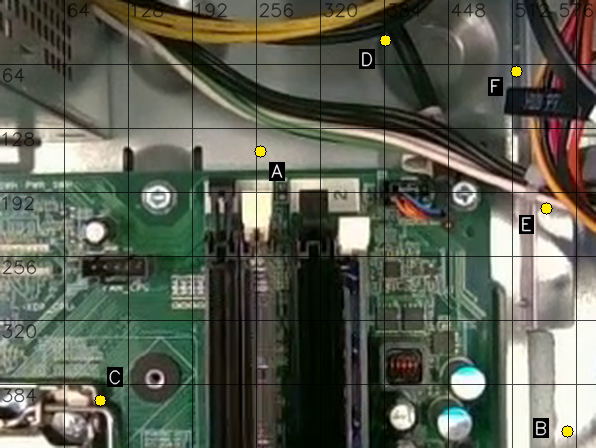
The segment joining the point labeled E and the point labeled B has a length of 6 centimeters.
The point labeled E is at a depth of 19 centimeters.
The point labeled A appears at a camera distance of 19 centimeters.
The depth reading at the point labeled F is 20 centimeters.
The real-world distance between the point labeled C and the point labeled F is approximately 13 centimeters.
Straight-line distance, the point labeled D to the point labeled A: 4 centimeters.
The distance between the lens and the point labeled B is 20 centimeters.
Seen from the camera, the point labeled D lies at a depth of 20 centimeters.
